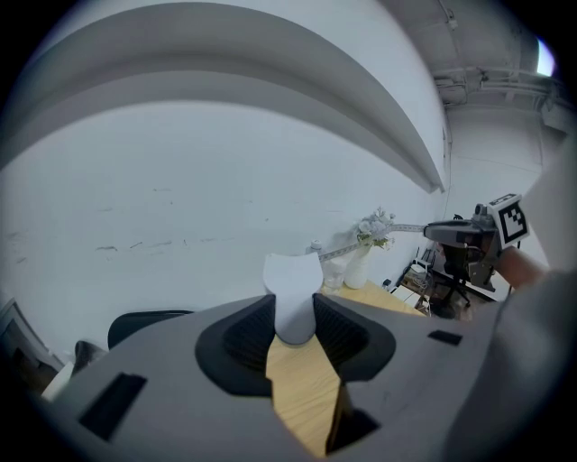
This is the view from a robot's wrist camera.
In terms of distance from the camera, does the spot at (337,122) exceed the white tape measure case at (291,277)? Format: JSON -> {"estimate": true}
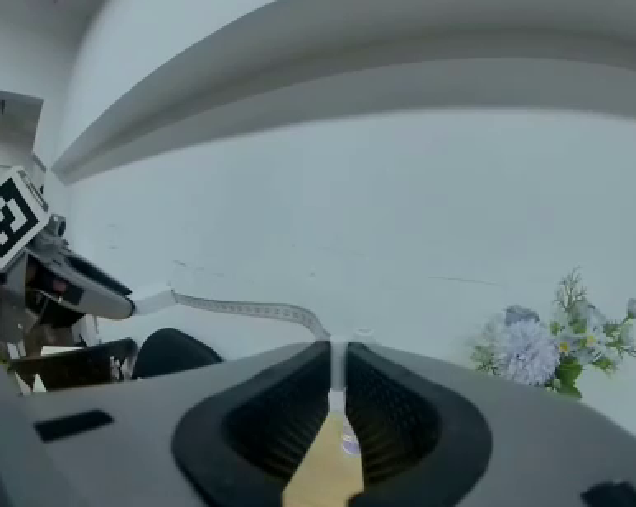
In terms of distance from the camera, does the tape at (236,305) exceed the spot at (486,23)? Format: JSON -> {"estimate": true}
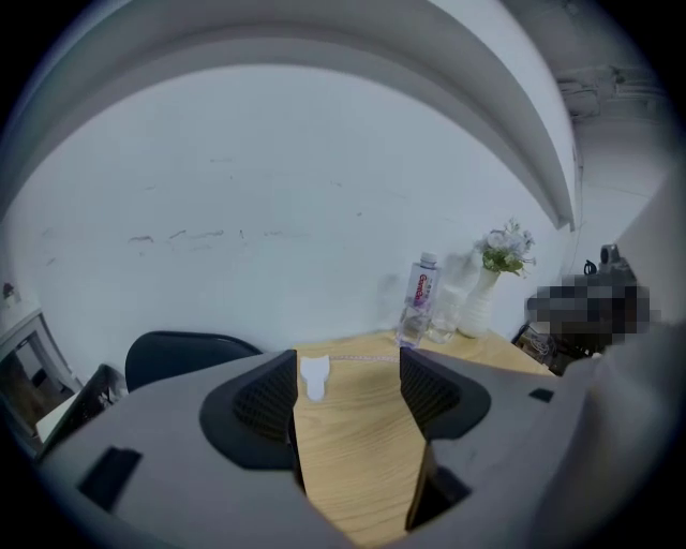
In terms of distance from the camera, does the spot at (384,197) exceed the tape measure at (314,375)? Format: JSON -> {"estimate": true}
